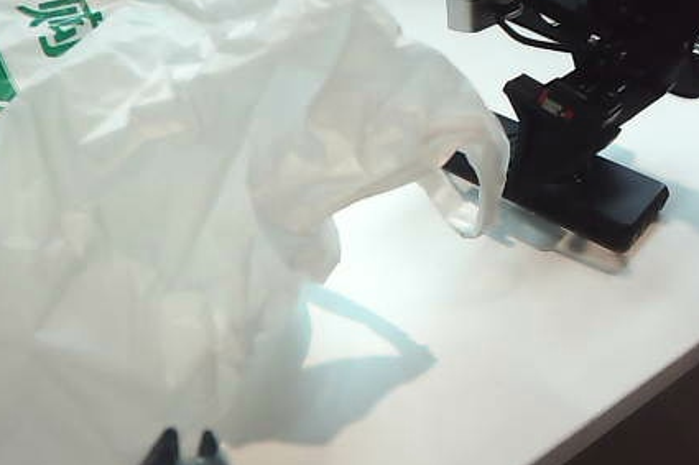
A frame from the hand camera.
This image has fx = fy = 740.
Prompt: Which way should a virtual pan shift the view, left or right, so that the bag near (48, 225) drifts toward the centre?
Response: left

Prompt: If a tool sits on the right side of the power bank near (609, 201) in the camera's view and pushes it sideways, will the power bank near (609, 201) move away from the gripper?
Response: no

